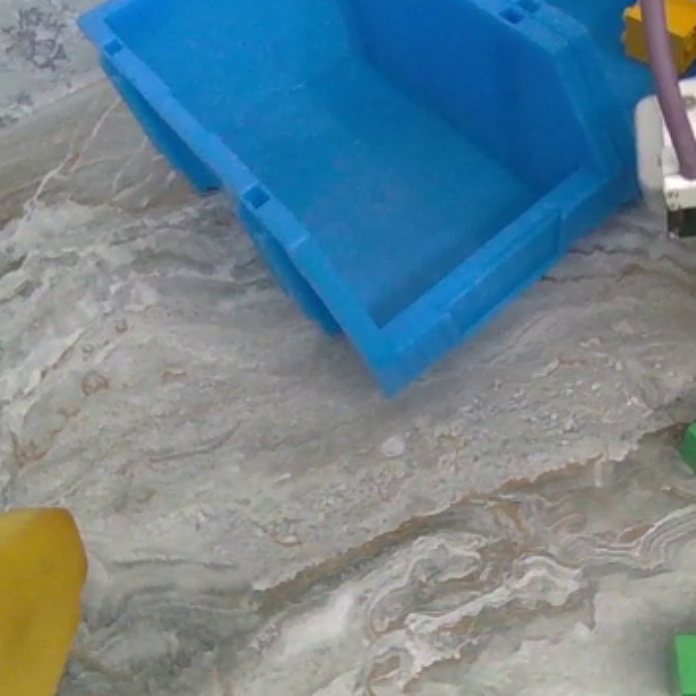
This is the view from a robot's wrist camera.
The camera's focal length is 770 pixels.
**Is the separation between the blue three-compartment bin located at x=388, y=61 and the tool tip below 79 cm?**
yep

